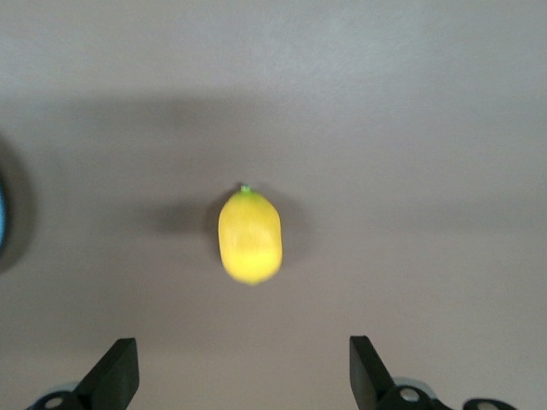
- Taking depth into account, what's the distance between pixel (344,46) and pixel (292,242)? No need to be exact.
- Measured point to point, pixel (344,46) and pixel (292,242) are 20 centimetres apart.
- So how far away from us is pixel (292,242) in this picture? No need to be exact.
- Pixel (292,242) lies at roughly 38 centimetres from the camera.
- depth of pixel (96,328)
No need to be exact.
- The camera sees pixel (96,328) at a depth of 41 centimetres.
